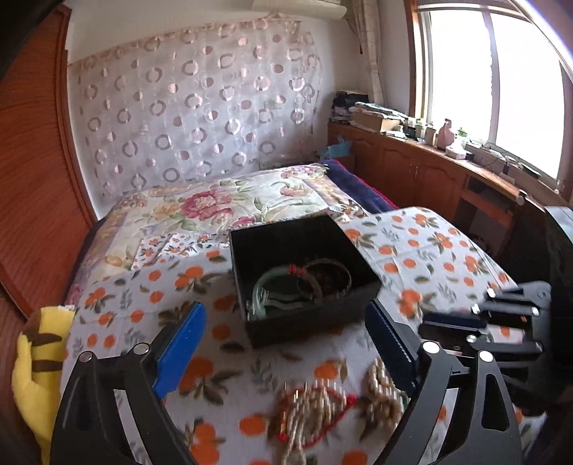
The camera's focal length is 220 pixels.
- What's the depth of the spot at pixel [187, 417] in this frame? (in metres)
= 0.13
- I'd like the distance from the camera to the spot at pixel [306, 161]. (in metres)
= 2.11
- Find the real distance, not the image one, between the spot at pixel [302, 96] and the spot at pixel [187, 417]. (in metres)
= 2.24
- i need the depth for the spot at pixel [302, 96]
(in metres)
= 1.75
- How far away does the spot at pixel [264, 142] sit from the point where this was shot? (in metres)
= 1.92
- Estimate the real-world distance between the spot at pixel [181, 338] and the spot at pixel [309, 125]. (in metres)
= 2.23
